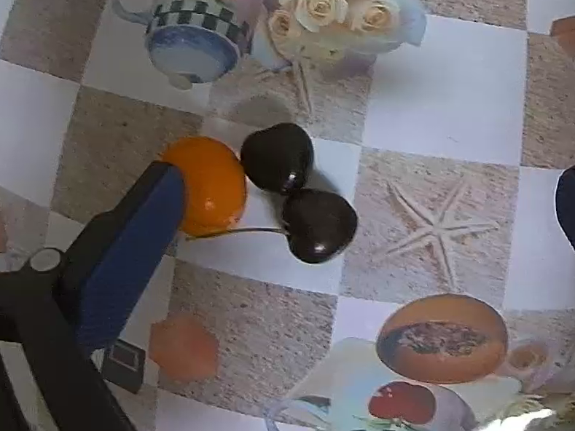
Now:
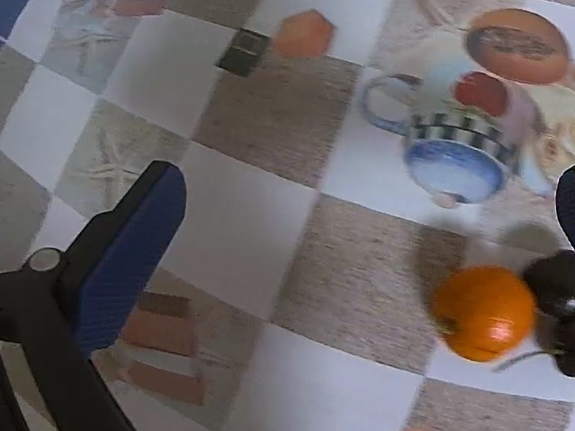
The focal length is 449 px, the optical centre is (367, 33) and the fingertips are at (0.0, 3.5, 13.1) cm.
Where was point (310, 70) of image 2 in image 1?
out of view
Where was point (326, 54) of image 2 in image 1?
out of view
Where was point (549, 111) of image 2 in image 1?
out of view
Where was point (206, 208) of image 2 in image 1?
[4, 114]
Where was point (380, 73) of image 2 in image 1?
out of view
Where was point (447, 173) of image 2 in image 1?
[181, 55]
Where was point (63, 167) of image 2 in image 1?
out of view
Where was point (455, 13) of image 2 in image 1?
out of view
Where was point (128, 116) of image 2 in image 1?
out of view
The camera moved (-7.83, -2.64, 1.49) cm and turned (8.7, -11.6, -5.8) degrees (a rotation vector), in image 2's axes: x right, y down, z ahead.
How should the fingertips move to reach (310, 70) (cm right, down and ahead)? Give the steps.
In image 1: out of view, so can't triangulate
Depth by eye ~ 21.1 cm
Right of the camera = (x - centre x) * depth / focal length = (310 - 367) * 21.1 / 449 = -2.7 cm
Down from the camera = (y - centre y) * depth / focal length = (70 - 33) * 21.1 / 449 = 1.7 cm
Offset = (right, down, depth) - fingertips = (-2.7, 1.7, 21.1) - (0.0, 3.5, 13.1) = (-2.7, -1.8, 8.0) cm
Between the fingers? no
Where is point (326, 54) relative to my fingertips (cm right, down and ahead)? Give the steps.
In image 1: out of view, so can't triangulate
Depth by eye ~ 21.4 cm
Right of the camera = (x - centre x) * depth / focal length = (326 - 367) * 21.4 / 449 = -2.0 cm
Down from the camera = (y - centre y) * depth / focal length = (54 - 33) * 21.4 / 449 = 1.0 cm
Offset = (right, down, depth) - fingertips = (-2.0, 1.0, 21.4) - (0.0, 3.5, 13.1) = (-2.0, -2.5, 8.3) cm
Between the fingers? no
